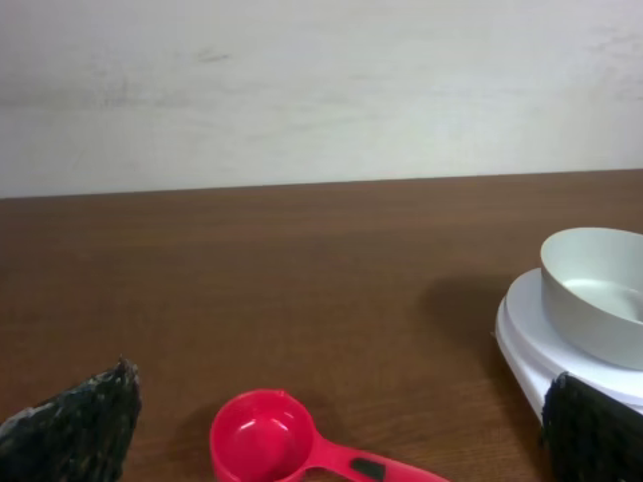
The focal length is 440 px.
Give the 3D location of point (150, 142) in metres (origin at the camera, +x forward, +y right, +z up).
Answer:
(0.578, -0.220, 0.128)

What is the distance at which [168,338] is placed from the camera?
1.167ft

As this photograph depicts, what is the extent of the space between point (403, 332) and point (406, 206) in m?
0.24

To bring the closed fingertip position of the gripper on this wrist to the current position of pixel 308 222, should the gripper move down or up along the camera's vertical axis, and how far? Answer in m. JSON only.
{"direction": "up", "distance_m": 0.056}

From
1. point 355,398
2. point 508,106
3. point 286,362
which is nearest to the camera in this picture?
point 355,398

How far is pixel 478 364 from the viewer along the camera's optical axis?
1.055 feet

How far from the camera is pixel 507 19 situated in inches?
21.77

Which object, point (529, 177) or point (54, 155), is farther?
point (529, 177)

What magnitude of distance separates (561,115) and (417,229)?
0.33 meters

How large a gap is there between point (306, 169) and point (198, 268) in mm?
241

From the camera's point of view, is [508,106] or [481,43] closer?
[481,43]

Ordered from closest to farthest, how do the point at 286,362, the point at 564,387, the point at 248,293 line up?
the point at 564,387, the point at 286,362, the point at 248,293

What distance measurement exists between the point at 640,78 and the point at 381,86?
0.40 m

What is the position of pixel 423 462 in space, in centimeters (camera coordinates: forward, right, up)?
(25.6, 6.2, -13.3)

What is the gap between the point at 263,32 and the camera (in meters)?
0.53

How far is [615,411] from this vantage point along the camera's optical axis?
2.86 inches

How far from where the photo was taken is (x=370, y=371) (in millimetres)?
320

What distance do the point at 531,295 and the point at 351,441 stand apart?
0.18m

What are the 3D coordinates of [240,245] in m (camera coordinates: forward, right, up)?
(0.479, -0.087, -0.005)

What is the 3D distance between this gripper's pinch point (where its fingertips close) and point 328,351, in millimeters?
249

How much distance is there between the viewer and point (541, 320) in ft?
1.00

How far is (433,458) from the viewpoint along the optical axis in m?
0.26

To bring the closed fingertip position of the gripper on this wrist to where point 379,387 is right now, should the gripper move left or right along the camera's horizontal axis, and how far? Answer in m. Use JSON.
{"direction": "right", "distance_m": 0.037}

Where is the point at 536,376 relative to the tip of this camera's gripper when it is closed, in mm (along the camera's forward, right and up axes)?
(183, 137, -56)

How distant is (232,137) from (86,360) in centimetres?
34.4

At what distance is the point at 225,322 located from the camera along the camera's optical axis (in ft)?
1.22
